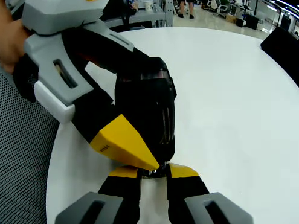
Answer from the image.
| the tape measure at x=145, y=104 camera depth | 8.7 cm |
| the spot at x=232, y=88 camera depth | 18.7 cm |
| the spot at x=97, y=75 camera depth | 23.3 cm |
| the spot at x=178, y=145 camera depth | 14.2 cm |
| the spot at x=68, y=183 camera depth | 11.7 cm |
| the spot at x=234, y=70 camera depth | 21.5 cm |
